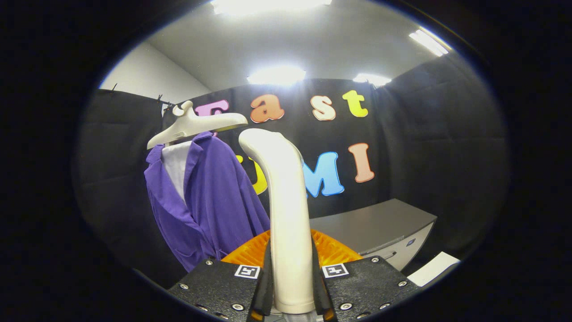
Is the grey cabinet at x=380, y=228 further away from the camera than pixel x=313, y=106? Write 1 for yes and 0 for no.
0
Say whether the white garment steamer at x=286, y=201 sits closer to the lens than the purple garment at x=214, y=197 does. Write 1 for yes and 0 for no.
1
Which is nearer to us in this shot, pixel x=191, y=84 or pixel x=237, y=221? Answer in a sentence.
Of pixel x=191, y=84 and pixel x=237, y=221, the lower depth value goes to pixel x=237, y=221.
